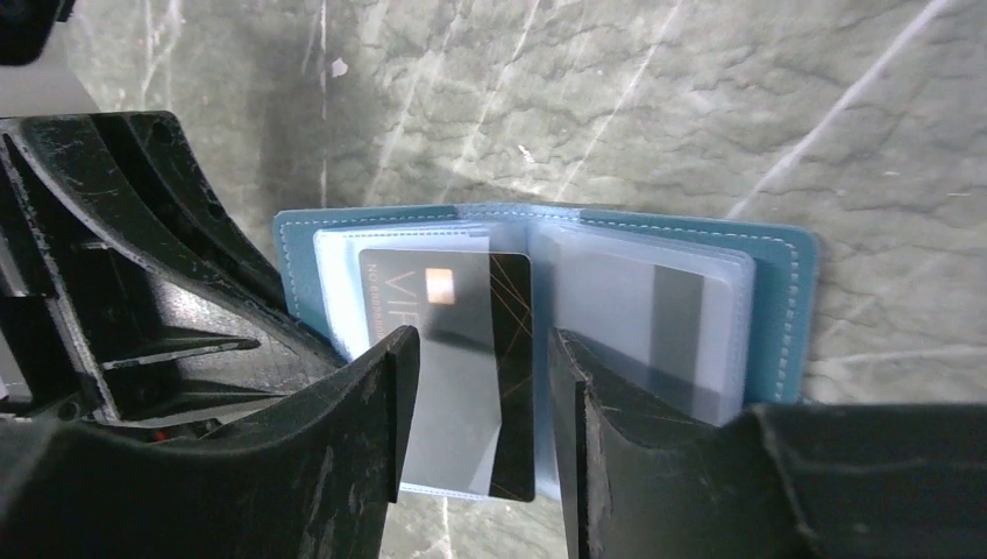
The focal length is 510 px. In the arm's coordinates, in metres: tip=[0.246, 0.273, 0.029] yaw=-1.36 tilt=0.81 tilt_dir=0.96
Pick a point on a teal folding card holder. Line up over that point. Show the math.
Teal folding card holder: pixel (774, 305)
Where the gripper would land: (485, 339)
Gap right in the image ≈ 0.071 m
Gap up in the image ≈ 0.022 m
Image right, in the arm's axes = (cos(yaw), sin(yaw)) = (cos(-1.36), sin(-1.36)) = (0.209, -0.978)
Image up, in the arm's axes = (-sin(yaw), cos(yaw)) = (0.978, 0.209)
Move = gap right * image right + gap up * image up = 0.071 * (0.209, -0.978) + 0.022 * (0.978, 0.209) = (0.036, -0.065) m
New position = tip + move = (0.246, 0.273) + (0.036, -0.065) = (0.282, 0.208) m
Length of the move = sqrt(0.036^2 + (-0.065)^2) = 0.074 m
Lined up before the move (within 0.02 m)? 0.074 >= 0.02, so no
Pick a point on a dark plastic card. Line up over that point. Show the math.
Dark plastic card: pixel (466, 384)
Where the gripper would land: (485, 339)
Gap right in the image ≈ -0.006 m
Gap up in the image ≈ -0.016 m
Image right, in the arm's axes = (cos(yaw), sin(yaw)) = (cos(-1.36), sin(-1.36)) = (0.209, -0.978)
Image up, in the arm's axes = (-sin(yaw), cos(yaw)) = (0.978, 0.209)
Move = gap right * image right + gap up * image up = -0.006 * (0.209, -0.978) + (-0.016) * (0.978, 0.209) = (-0.017, 0.003) m
New position = tip + move = (0.246, 0.273) + (-0.017, 0.003) = (0.229, 0.276) m
Length of the move = sqrt((-0.017)^2 + 0.003^2) = 0.017 m
Lined up before the move (within 0.02 m)? 0.017 < 0.02, so yes
